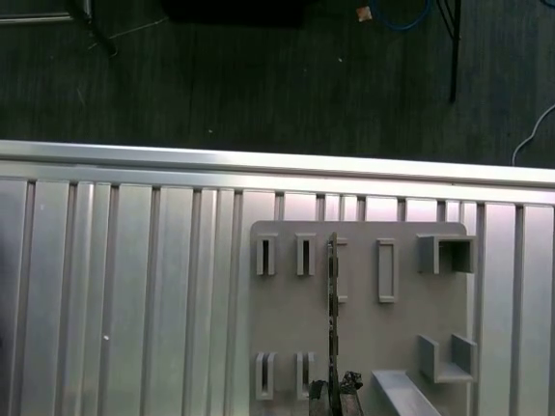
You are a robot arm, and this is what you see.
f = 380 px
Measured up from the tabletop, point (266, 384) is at 2.3 cm.
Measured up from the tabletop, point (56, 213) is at 0.0 cm.
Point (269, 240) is 2.9 cm above the tabletop.
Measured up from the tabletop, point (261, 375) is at 2.6 cm.
